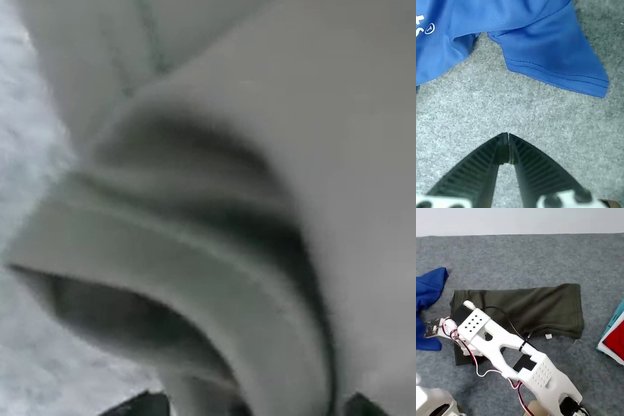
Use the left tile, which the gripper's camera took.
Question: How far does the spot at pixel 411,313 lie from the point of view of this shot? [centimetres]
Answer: around 14.3 centimetres

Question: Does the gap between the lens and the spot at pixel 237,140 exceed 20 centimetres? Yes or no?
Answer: no

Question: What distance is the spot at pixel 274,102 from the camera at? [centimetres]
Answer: around 12.9 centimetres

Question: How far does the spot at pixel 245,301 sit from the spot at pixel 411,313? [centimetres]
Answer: around 3.2 centimetres

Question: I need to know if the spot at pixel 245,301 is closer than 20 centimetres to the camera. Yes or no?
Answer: yes

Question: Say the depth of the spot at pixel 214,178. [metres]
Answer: around 0.134 metres

